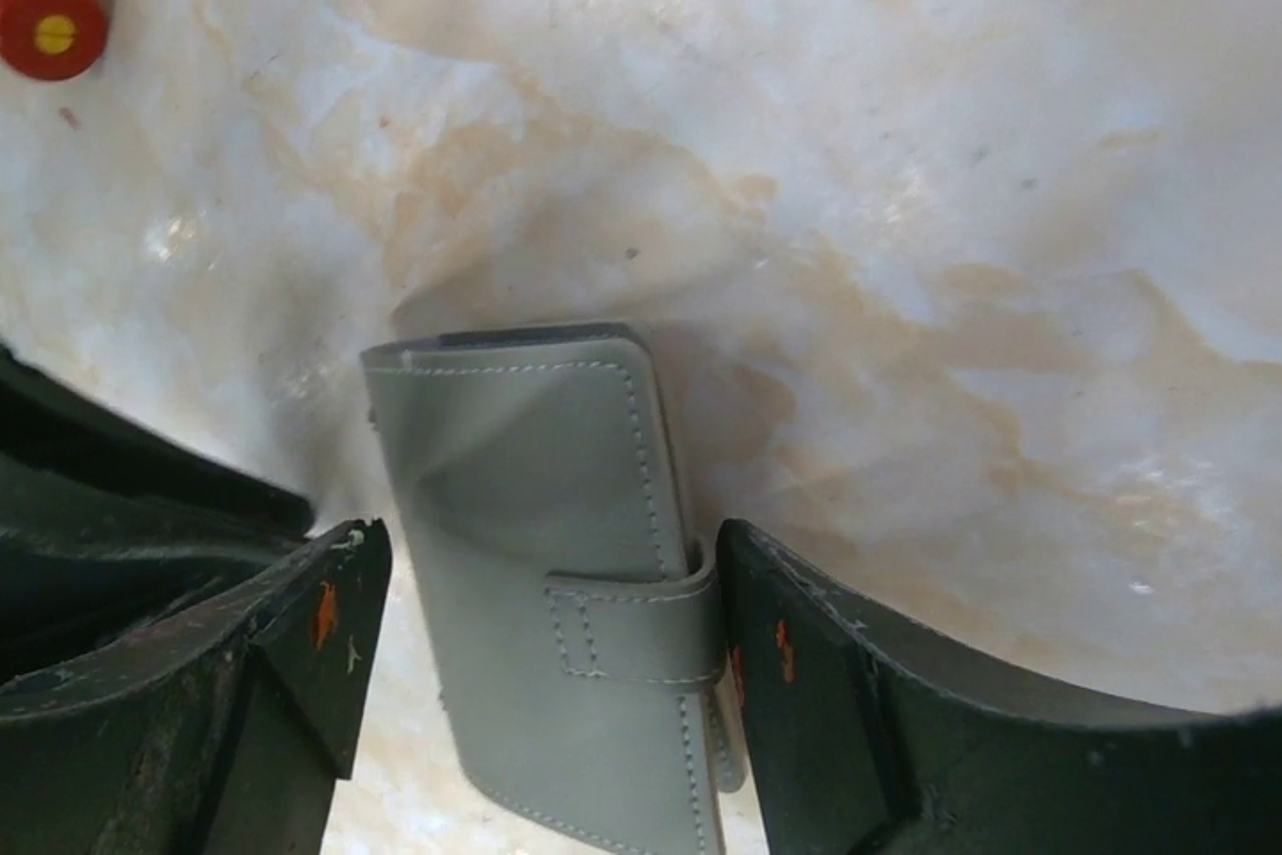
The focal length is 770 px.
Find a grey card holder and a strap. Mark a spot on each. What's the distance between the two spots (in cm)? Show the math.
Grey card holder: pixel (561, 565), depth ≈ 13.9 cm
Strap: pixel (634, 627), depth ≈ 13.3 cm
Gap in the image plane ≈ 1.6 cm
Depth gap = 13.9 − 13.3 = 0.6 cm
Distance = √(gap in the image plane² + depth gap²) = √(1.6² + 0.6²) = 1.7 cm
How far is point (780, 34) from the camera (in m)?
0.123
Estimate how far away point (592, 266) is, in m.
0.151
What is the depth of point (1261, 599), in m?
0.114
